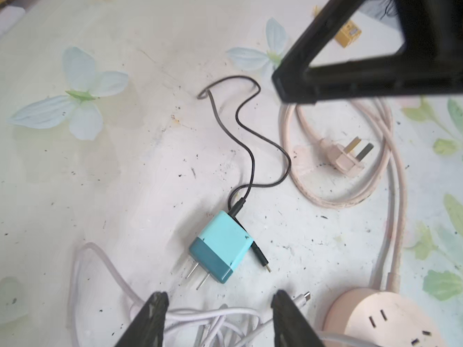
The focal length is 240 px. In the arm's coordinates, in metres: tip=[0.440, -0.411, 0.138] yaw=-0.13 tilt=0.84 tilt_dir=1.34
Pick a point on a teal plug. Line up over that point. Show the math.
Teal plug: at (222, 243)
Going straight down, the gripper lands at: (202, 286)
Offset right in the picture ≈ 0.015 m
Offset up in the picture ≈ 0.033 m
Picture right, in the arm's axes = (cos(yaw), sin(yaw)) = (cos(-0.13), sin(-0.13)) = (0.992, -0.130)
Picture up, in the arm's axes = (-sin(yaw), cos(yaw)) = (0.130, 0.992)
Move = offset right × picture right + offset up × picture up = 0.015 × (0.992, -0.130) + 0.033 × (0.130, 0.992) = (0.019, 0.031) m
Target = tip + move = (0.440, -0.411) + (0.019, 0.031) = (0.459, -0.380) m
Length of the move = √(0.019² + 0.031²) = 0.036 m
Lined up before the move (within 0.02 m)? 0.036 ≥ 0.02, so no
